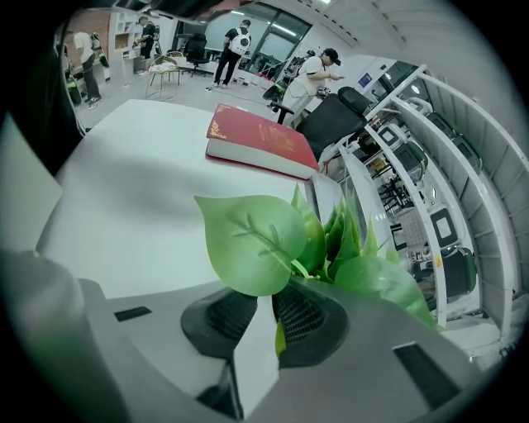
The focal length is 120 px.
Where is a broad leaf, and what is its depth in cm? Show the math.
Pixel: (255, 239)
Edges: (206, 246), (305, 245)
Size in the image = √((305 - 206)² + (246 - 245)²) = 99 px
Real size ≈ 6.8 cm
Distance = focal length × real size / size in the image = 120 × 6.8 / 99 = 8.2 cm
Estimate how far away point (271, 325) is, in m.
0.155
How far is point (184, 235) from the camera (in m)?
0.160
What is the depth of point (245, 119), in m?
0.269
